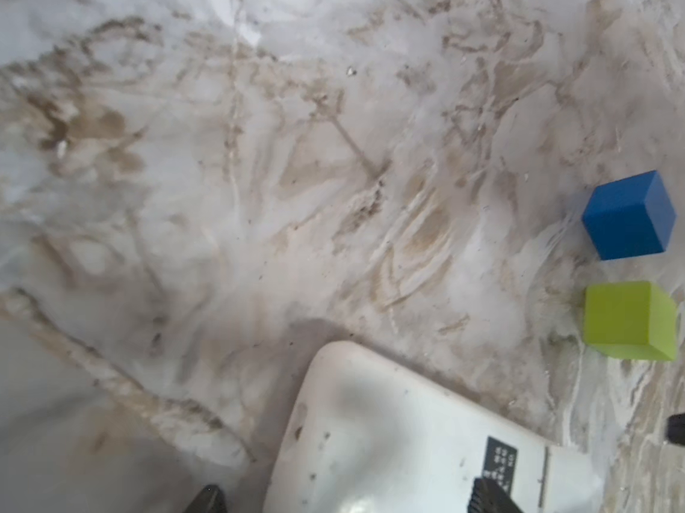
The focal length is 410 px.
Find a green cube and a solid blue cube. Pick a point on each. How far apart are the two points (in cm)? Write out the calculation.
Green cube: pixel (629, 311), depth ≈ 19.6 cm
Solid blue cube: pixel (629, 214), depth ≈ 20.5 cm
Gap across the image ≈ 4.6 cm
Depth gap = 20.5 - 19.6 = 0.9 cm
Distance = √(gap across the image² + depth gap²) = √(4.6² + 0.9²) = 4.7 cm
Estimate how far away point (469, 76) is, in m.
0.180
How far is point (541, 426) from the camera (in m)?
0.185
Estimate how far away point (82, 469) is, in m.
0.091
